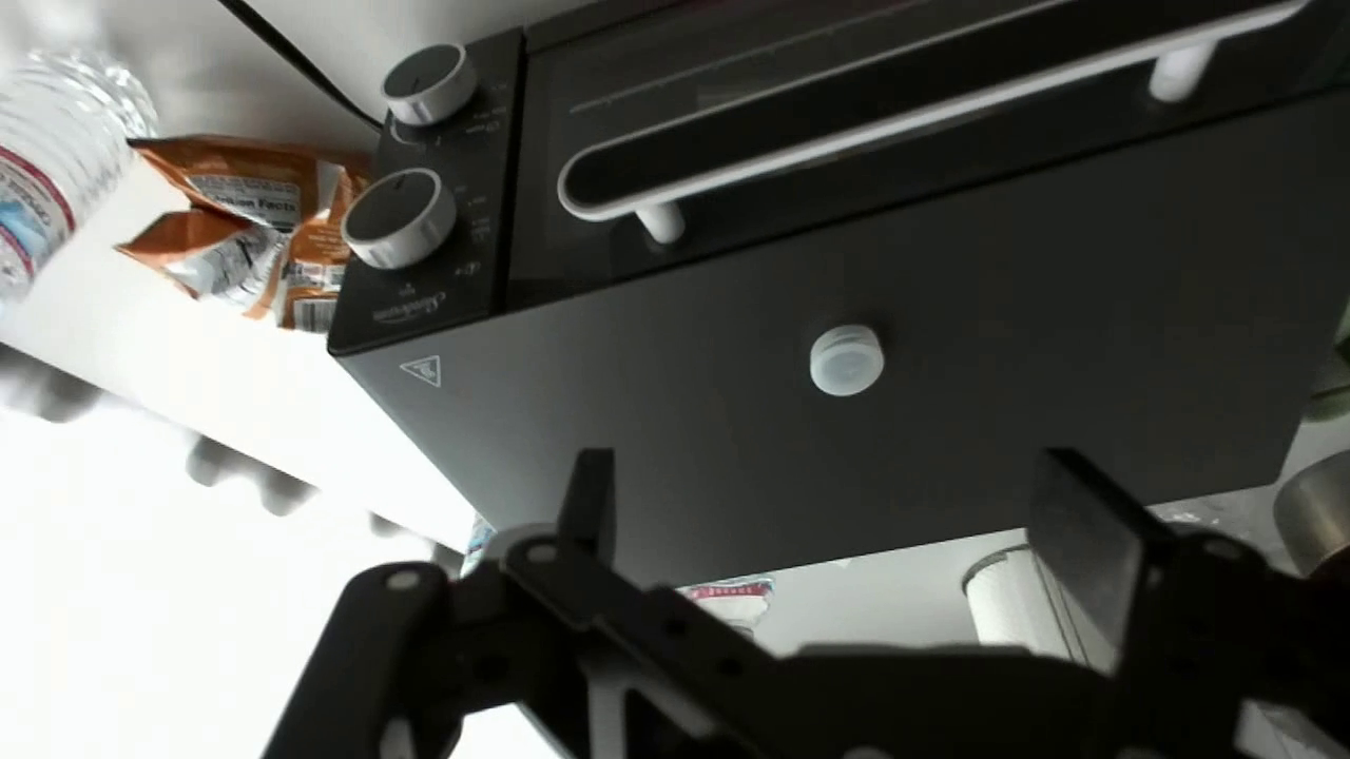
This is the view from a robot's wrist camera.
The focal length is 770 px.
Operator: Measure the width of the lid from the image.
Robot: About 0.03 metres across.
